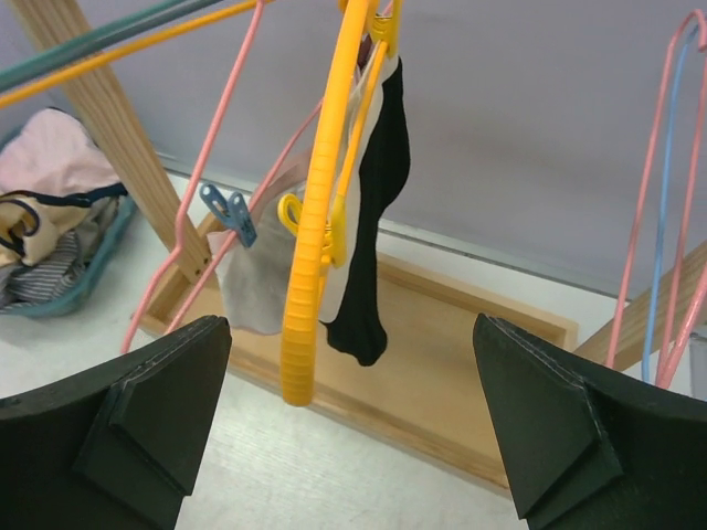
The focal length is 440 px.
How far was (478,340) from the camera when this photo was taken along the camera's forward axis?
0.14 meters

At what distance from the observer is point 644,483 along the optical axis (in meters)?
0.06

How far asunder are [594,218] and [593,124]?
0.515 ft

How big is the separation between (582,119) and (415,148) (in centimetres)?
20.9

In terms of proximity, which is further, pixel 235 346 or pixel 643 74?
pixel 235 346

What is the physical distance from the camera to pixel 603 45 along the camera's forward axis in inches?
15.94

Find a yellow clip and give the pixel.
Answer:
(289, 210)

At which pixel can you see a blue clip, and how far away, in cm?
[230,211], 29.1 cm

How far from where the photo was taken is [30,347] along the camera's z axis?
623 millimetres

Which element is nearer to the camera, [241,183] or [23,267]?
[23,267]

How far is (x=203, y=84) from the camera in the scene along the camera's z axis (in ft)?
2.10

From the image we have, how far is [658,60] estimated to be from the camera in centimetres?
39.4

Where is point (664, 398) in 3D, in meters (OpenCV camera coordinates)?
(0.055, 0.024, 0.075)

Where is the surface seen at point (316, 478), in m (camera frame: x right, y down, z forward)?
(-0.043, 0.266, 0.534)

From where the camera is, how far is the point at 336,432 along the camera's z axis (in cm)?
56.2

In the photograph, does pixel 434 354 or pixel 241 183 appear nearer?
pixel 434 354

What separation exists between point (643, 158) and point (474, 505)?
449mm

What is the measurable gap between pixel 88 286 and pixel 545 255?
0.70m

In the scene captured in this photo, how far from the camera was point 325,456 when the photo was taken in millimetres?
548
